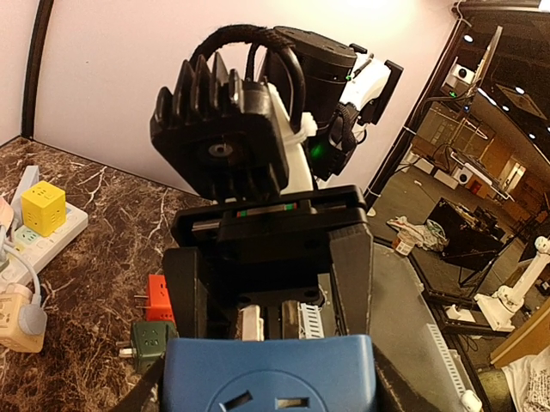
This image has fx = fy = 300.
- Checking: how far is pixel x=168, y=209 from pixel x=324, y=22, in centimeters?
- Around 55.7 cm
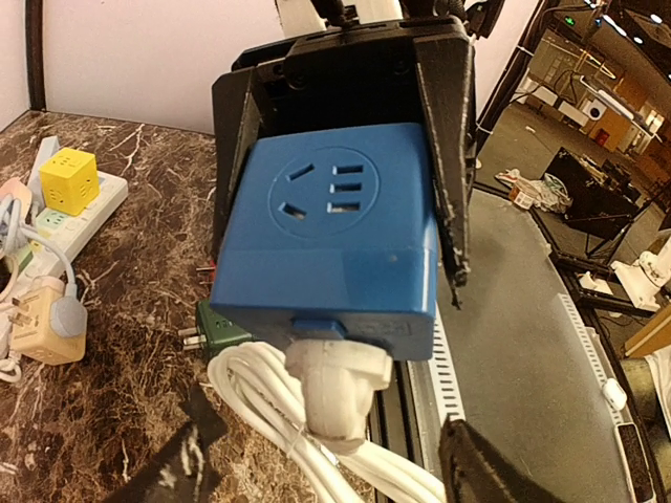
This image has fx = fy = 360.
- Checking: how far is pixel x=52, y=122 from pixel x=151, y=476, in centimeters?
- Around 77.5 cm
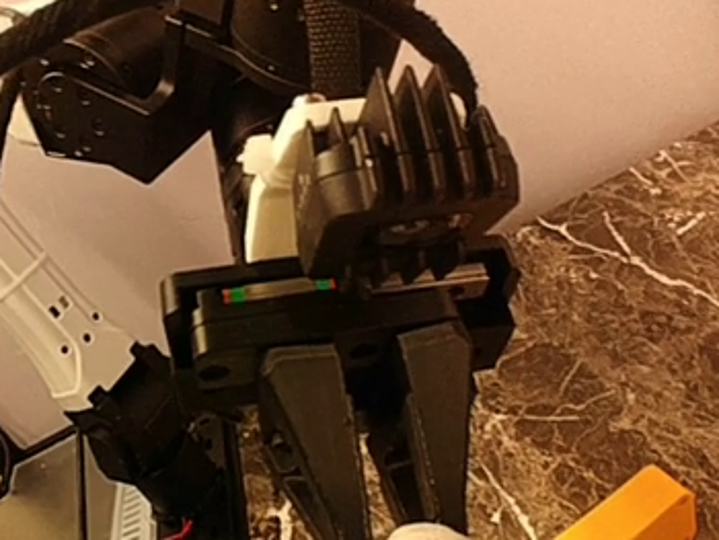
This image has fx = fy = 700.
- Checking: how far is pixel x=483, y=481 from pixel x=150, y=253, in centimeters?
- Around 39.1 cm
